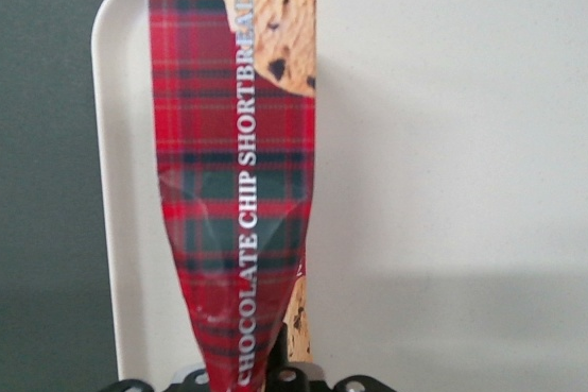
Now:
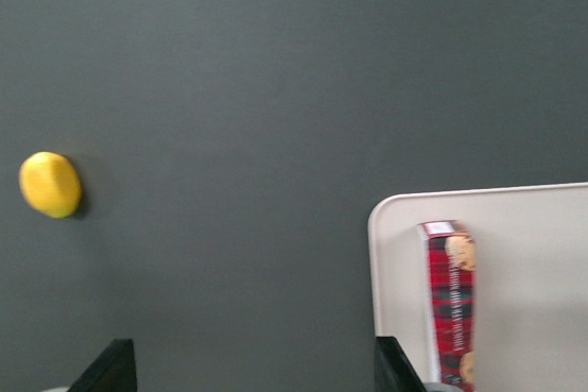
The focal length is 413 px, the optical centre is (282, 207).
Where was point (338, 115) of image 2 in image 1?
out of view
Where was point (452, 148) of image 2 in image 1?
out of view
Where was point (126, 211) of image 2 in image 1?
out of view
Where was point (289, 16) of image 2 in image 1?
out of view
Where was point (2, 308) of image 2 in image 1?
out of view
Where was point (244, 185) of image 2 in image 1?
out of view
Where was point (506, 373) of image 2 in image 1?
[439, 387]
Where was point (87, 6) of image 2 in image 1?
out of view
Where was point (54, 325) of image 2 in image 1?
out of view
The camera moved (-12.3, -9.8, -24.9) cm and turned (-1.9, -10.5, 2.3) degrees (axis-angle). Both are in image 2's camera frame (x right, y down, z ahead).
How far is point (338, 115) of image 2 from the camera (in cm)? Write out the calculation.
Match in image 1: out of view, so can't triangulate
Depth by eye ≈ 43.3 cm
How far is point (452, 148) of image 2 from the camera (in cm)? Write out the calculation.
Match in image 1: out of view, so can't triangulate
Depth by eye ≈ 41.5 cm
